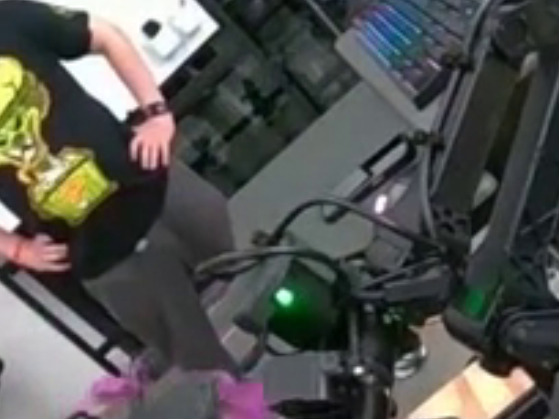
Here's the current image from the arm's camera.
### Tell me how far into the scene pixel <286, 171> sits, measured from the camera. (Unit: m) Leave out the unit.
1.456

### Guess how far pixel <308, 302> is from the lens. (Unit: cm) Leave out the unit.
59.5

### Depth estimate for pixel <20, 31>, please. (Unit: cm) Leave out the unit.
212.2

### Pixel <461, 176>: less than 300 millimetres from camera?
No.

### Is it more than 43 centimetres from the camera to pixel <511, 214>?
Yes.

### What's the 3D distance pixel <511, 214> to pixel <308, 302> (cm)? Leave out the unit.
17.7

